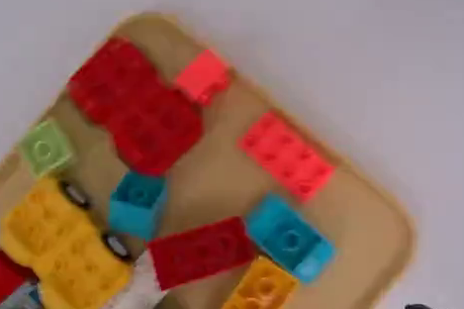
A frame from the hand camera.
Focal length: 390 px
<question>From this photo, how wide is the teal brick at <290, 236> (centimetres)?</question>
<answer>Roughly 3.3 cm</answer>
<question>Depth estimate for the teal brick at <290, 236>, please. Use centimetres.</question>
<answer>Roughly 25.8 cm</answer>
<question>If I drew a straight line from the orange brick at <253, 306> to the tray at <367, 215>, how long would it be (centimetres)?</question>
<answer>Roughly 10.4 cm</answer>
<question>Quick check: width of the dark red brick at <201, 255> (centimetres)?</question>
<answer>Roughly 3.2 cm</answer>
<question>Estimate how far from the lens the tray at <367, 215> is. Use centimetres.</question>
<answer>Roughly 27.5 cm</answer>
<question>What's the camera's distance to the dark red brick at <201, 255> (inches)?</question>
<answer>Roughly 9.9 in</answer>
